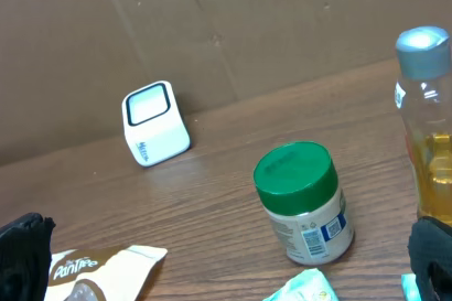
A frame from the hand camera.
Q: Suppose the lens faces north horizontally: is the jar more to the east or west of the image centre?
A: east
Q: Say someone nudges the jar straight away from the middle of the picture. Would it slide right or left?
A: right
